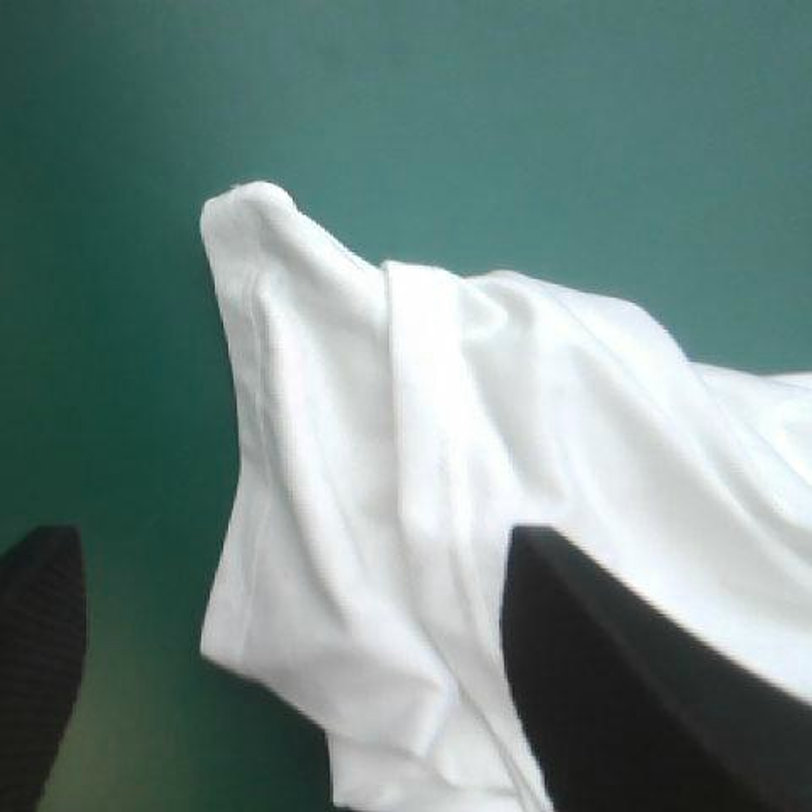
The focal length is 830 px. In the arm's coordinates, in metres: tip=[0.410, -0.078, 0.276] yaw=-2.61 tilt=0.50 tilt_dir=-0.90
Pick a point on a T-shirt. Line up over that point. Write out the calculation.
T-shirt: at (433, 438)
Where the gripper would land: (335, 518)
Gap right in the image ~ 0.035 m
Gap up in the image ~ 0.026 m
Image right, in the arm's axes = (cos(yaw), sin(yaw)) = (cos(-2.61), sin(-2.61)) = (-0.862, -0.507)
Image up, in the arm's axes = (-sin(yaw), cos(yaw)) = (0.507, -0.862)
Move = gap right * image right + gap up * image up = 0.035 * (-0.862, -0.507) + 0.026 * (0.507, -0.862) = (-0.017, -0.040) m
Target = tip + move = (0.410, -0.078) + (-0.017, -0.040) = (0.393, -0.118) m
Distance to move = sqrt((-0.017)**2 + (-0.040)**2) = 0.043 m
Lined up before the move (within 0.02 m)? 0.043 >= 0.02, so no
